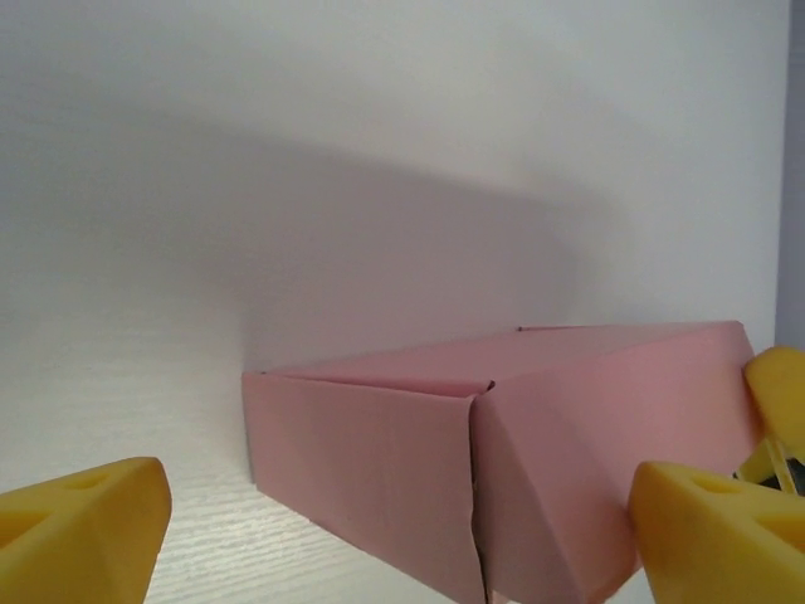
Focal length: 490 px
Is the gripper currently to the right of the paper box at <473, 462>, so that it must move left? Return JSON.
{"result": false}
